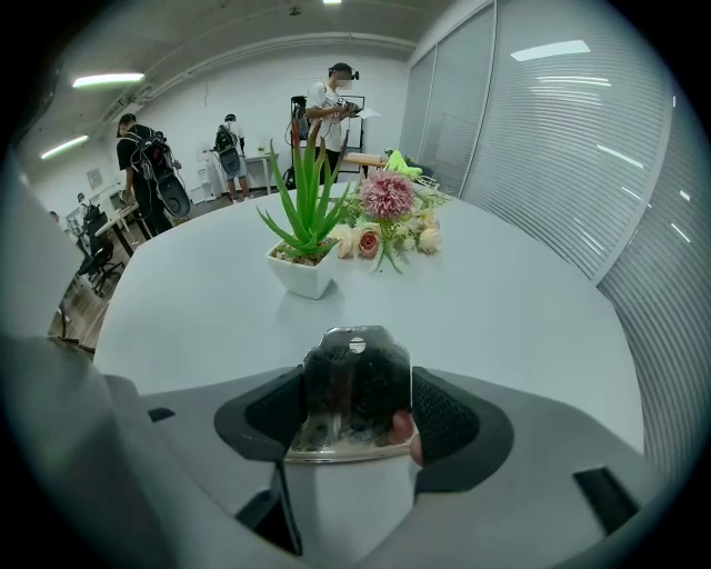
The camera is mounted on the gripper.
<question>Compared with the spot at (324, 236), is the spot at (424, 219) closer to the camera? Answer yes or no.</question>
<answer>no</answer>
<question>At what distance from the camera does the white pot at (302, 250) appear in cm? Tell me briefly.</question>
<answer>Roughly 12.7 cm from the viewpoint.</answer>
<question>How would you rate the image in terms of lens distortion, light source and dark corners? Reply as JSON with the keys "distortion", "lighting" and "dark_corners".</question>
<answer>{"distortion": "strong fisheye curvature", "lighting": "bright overhead ceiling lights", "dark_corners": true}</answer>
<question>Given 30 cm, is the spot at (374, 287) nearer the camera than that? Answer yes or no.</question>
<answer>yes</answer>
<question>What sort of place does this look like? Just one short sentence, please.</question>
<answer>It looks like an indoor office or workshop-style room.</answer>
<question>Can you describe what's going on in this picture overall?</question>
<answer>A wide fisheye view looks across a pale table holding a spiky green plant in a small pot and a bunch of pink and cream flowers, with parts of a gripper in the foreground. Behind it, a few people stand around the room, some wearing backpacks, and one wears a device on his head. Large panels with horizontal slats line the right side.</answer>
